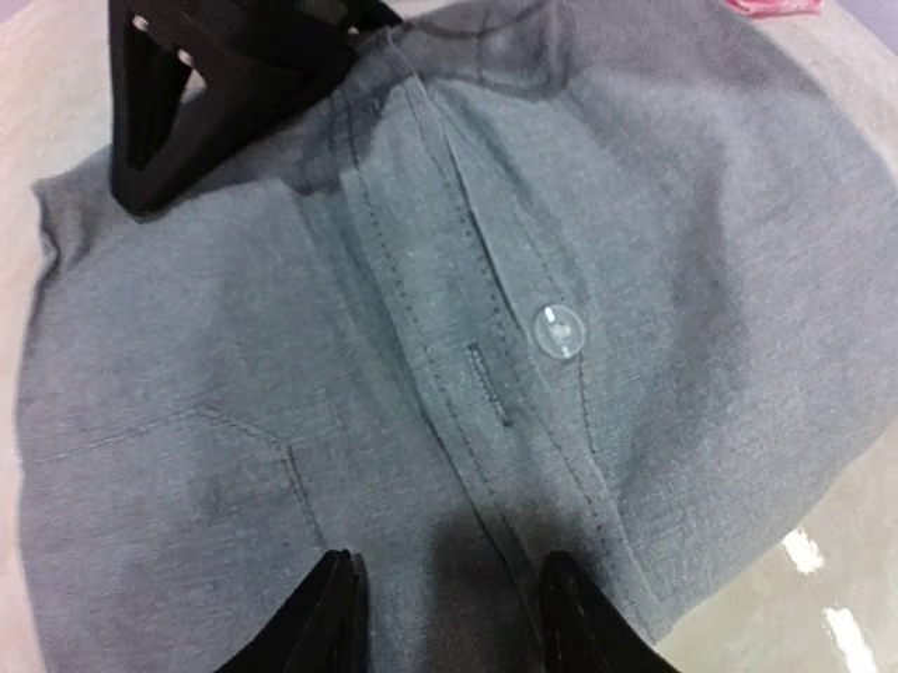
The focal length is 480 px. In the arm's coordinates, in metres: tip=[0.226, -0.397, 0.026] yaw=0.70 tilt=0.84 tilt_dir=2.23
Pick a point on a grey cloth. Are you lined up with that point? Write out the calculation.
Grey cloth: at (291, 368)
Where the gripper would land if lowered straight down: (445, 571)
Error right in the picture ≈ -0.041 m
Error up in the picture ≈ 0.051 m
Picture right, in the arm's axes = (cos(yaw), sin(yaw)) = (cos(0.70), sin(0.70)) = (0.765, 0.644)
Picture up, in the arm's axes = (-sin(yaw), cos(yaw)) = (-0.644, 0.765)
Move = error right * picture right + error up * picture up = -0.041 * (0.765, 0.644) + 0.051 * (-0.644, 0.765) = (-0.064, 0.013) m
Goal = tip + move = (0.226, -0.397) + (-0.064, 0.013) = (0.162, -0.384) m
Length of the move = sqrt((-0.064)^2 + 0.013^2) = 0.065 m
Lined up (within 0.02 m)? 0.065 >= 0.02, so no
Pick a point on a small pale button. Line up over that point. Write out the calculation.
Small pale button: at (559, 330)
Where the gripper would land if lowered straight down: (445, 571)
Error right in the picture ≈ 0.027 m
Error up in the picture ≈ 0.056 m
Picture right, in the arm's axes = (cos(yaw), sin(yaw)) = (cos(0.70), sin(0.70)) = (0.765, 0.644)
Picture up, in the arm's axes = (-sin(yaw), cos(yaw)) = (-0.644, 0.765)
Move = error right * picture right + error up * picture up = 0.027 * (0.765, 0.644) + 0.056 * (-0.644, 0.765) = (-0.015, 0.060) m
Goal = tip + move = (0.226, -0.397) + (-0.015, 0.060) = (0.211, -0.337) m
Length of the move = sqrt((-0.015)^2 + 0.060^2) = 0.062 m
Lined up to begin with (within 0.02 m)? 0.062 >= 0.02, so no
